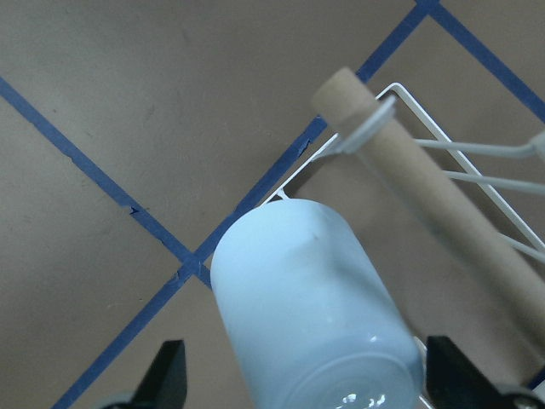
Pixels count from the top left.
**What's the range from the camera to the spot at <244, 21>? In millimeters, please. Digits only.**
269

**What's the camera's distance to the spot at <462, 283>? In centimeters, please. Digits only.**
27

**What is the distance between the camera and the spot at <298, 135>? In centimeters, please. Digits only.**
27

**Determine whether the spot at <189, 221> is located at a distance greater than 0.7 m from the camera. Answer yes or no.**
no

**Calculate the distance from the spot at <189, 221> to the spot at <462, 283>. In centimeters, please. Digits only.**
20

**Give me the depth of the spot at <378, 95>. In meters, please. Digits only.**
0.27

